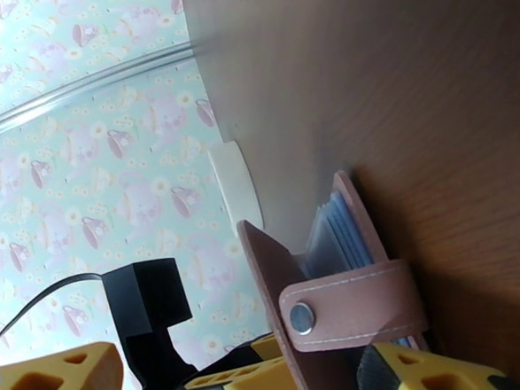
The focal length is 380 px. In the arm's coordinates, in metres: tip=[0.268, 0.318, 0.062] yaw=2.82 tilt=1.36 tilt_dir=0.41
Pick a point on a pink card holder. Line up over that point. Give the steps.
Pink card holder: pixel (323, 316)
Going straight down, the gripper lands at: (391, 308)
Gap right in the image ≈ -0.003 m
Gap up in the image ≈ -0.009 m
Image right, in the arm's axes = (cos(yaw), sin(yaw)) = (cos(2.82), sin(2.82)) = (-0.949, 0.316)
Image up, in the arm's axes = (-sin(yaw), cos(yaw)) = (-0.316, -0.949)
Move = gap right × image right + gap up × image up = -0.003 × (-0.949, 0.316) + (-0.009) × (-0.316, -0.949) = (0.006, 0.008) m
Goal = tip + move = (0.268, 0.318) + (0.006, 0.008) = (0.274, 0.326) m
Length of the move = √(0.006² + 0.008²) = 0.010 m
Lined up already (within 0.02 m)? 0.010 < 0.02, so yes
